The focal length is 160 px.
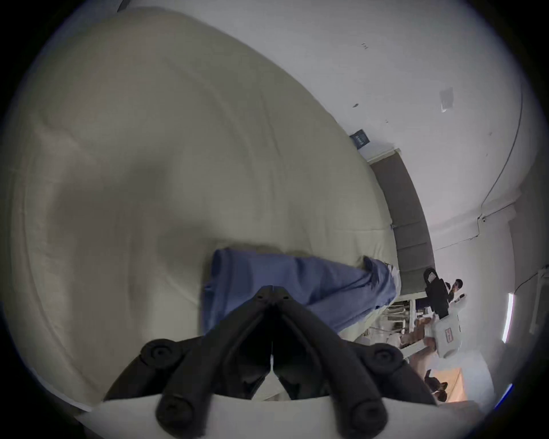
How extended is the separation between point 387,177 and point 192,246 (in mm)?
1420

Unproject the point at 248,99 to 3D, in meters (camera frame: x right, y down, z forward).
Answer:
(-0.055, -0.248, 0.271)

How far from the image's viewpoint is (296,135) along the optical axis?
36.0cm

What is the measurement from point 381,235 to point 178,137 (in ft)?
2.978

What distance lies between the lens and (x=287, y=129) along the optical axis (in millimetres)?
336

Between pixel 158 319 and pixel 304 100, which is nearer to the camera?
pixel 158 319

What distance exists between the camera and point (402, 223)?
0.929m

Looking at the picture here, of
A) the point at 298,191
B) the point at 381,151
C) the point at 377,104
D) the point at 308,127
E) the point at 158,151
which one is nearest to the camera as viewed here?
the point at 158,151

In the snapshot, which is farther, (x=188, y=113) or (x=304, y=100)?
(x=304, y=100)

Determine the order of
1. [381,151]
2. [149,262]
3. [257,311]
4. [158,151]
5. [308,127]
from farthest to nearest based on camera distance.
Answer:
[381,151]
[308,127]
[158,151]
[149,262]
[257,311]

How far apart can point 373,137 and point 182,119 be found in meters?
1.390

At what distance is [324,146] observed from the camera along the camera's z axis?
1.579 ft

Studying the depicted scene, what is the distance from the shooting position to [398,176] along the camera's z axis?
3.345ft

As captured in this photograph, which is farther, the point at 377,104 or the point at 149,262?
the point at 377,104

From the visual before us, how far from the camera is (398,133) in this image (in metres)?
0.960

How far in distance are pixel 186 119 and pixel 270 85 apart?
0.370 m

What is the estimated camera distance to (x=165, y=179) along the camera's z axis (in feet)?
0.443

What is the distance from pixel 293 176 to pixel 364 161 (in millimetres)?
1116

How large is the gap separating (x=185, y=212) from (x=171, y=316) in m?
0.099

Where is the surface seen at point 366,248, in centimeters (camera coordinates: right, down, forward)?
(31.2, 9.8, 49.4)

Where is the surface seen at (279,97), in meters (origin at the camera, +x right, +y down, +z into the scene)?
(0.014, -0.355, 0.383)

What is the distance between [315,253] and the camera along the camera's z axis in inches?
10.76

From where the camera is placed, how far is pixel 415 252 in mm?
812
